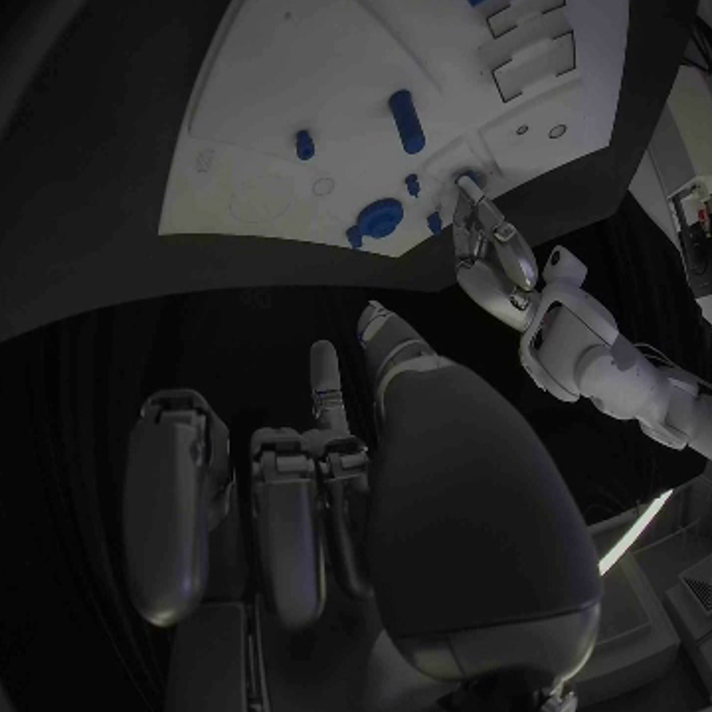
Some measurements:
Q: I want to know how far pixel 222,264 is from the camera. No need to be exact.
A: 32 centimetres
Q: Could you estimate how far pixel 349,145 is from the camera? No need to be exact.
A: 21 centimetres
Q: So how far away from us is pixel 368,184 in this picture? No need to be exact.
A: 28 centimetres
